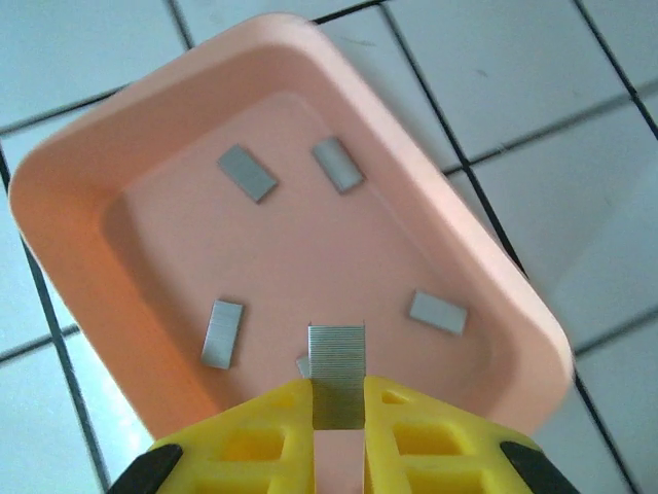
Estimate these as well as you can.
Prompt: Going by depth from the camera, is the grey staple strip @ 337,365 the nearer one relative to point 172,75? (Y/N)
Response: Y

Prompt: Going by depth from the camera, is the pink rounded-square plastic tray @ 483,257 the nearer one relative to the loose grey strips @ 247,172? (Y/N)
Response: Y

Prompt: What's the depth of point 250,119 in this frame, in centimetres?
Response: Approximately 19.3 cm

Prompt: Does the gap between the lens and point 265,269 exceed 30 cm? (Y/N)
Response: N

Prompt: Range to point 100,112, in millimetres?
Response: Approximately 149 mm

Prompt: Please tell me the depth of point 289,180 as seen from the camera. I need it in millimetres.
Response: Approximately 188 mm

